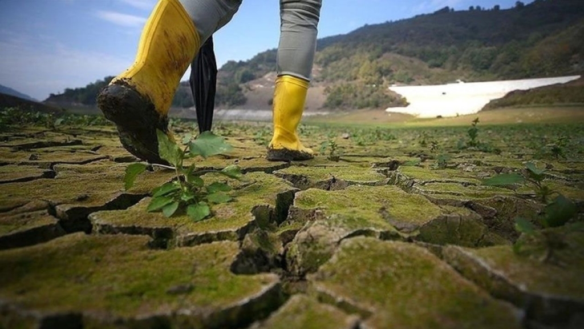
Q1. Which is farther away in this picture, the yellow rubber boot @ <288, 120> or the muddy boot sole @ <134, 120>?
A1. yellow rubber boot

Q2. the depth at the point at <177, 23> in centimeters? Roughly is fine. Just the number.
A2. 130

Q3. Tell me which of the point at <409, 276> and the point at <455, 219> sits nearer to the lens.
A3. point at <409, 276>

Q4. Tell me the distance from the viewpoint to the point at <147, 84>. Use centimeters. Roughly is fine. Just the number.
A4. 121

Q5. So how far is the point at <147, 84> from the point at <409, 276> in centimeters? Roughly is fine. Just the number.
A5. 83

